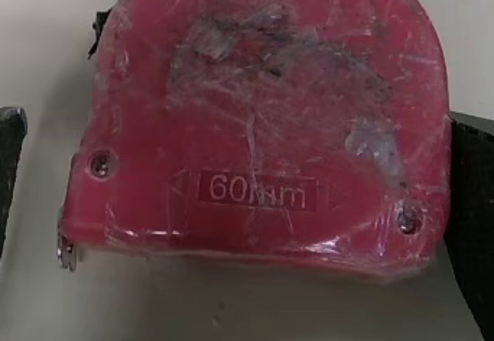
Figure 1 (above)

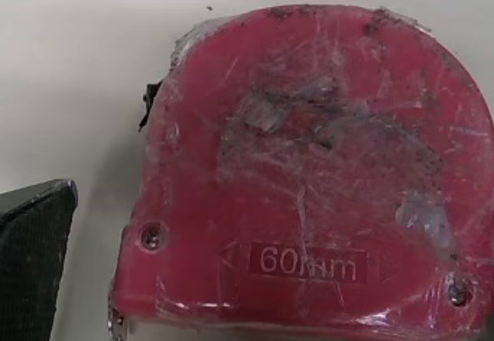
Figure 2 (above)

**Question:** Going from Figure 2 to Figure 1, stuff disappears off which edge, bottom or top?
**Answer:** top

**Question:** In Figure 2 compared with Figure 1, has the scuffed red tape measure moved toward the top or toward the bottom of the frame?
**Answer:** toward the bottom

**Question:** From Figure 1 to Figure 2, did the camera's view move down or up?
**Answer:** up

